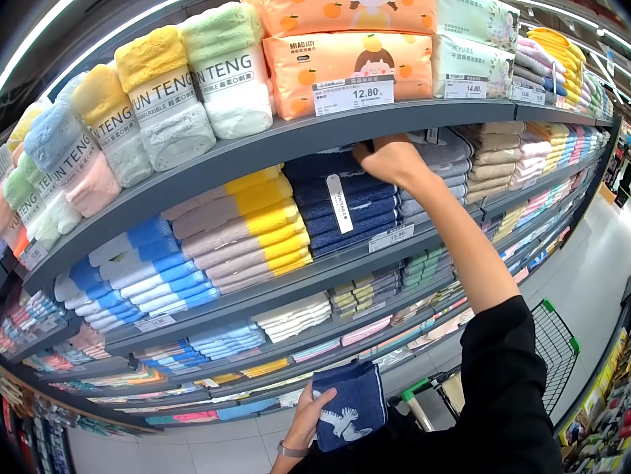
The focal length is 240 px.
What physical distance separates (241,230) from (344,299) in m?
0.334

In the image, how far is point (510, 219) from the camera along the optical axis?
650mm

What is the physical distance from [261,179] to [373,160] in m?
0.155

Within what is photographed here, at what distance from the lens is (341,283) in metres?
0.521

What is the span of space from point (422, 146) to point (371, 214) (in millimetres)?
160

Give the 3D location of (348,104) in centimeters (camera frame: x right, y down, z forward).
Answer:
(3.7, -15.3, 25.0)

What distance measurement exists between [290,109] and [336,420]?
519 millimetres

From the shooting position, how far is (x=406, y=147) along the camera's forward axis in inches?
11.46

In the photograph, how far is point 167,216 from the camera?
316 mm

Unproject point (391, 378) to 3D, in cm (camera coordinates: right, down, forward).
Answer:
(48.9, 92.8, 134.6)

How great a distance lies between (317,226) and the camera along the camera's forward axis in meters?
0.415

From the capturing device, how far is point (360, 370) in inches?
17.76

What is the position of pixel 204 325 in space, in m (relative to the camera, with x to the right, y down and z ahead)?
(-0.248, 0.193, 0.476)

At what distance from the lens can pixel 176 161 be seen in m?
0.229

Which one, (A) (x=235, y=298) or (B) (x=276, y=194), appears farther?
(A) (x=235, y=298)

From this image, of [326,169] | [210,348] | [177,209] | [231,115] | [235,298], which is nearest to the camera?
[231,115]

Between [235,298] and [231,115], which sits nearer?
[231,115]

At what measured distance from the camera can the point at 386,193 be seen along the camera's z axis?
42.0 cm

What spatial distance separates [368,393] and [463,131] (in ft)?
1.994

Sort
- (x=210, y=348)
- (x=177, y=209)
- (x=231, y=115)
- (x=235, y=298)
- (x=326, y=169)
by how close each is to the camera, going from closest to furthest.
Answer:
(x=231, y=115) < (x=177, y=209) < (x=326, y=169) < (x=235, y=298) < (x=210, y=348)

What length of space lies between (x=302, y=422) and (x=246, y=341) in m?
0.291

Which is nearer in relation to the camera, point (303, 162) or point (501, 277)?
point (501, 277)

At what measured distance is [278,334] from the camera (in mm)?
622
